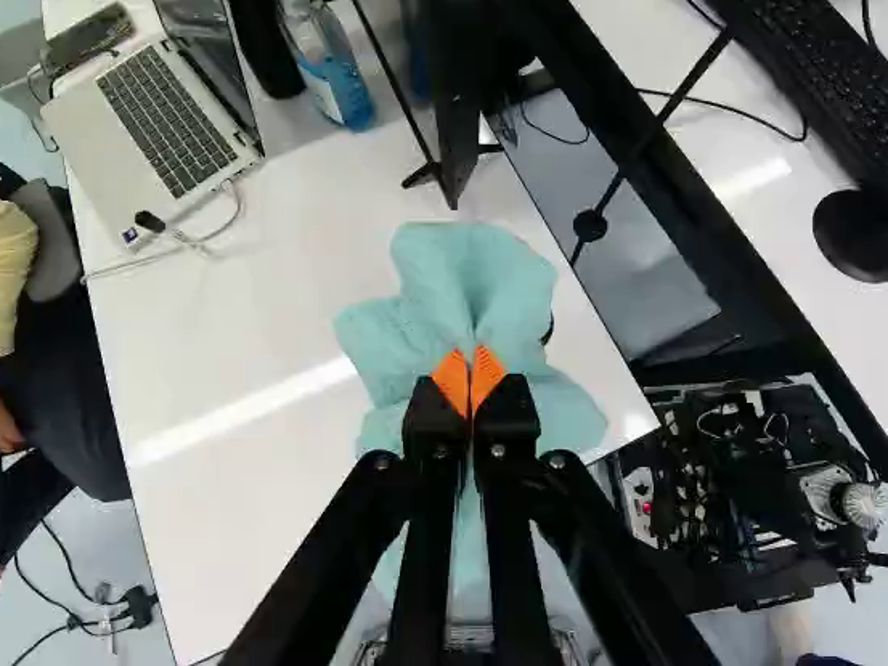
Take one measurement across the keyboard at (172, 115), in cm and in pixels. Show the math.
Actual size: about 10.2 cm
Endpoints: (136, 141), (193, 101)
Apparent size = sqrt((193 - 136)^2 + (141 - 101)^2) = 70 px
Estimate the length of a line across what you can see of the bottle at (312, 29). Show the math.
Actual size: about 6.1 cm
Endpoints: (289, 39), (336, 19)
Apparent size = sqrt((336 - 289)^2 + (39 - 19)^2) = 51 px
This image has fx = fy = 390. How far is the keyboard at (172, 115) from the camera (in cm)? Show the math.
Distance from the camera = focal length * actual size / apparent size = 390 * 10.2 / 70 = 56.8 cm
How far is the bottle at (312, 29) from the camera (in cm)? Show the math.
Distance from the camera = focal length * actual size / apparent size = 390 * 6.1 / 51 = 46.6 cm
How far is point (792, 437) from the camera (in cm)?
99.4
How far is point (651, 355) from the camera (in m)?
1.238
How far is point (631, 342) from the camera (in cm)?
124.8
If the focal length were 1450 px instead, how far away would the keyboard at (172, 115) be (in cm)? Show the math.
Distance from the camera = focal length * actual size / apparent size = 1450 * 10.2 / 70 = 211.3 cm
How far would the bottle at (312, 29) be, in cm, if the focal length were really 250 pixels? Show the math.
Distance from the camera = focal length * actual size / apparent size = 250 * 6.1 / 51 = 29.9 cm
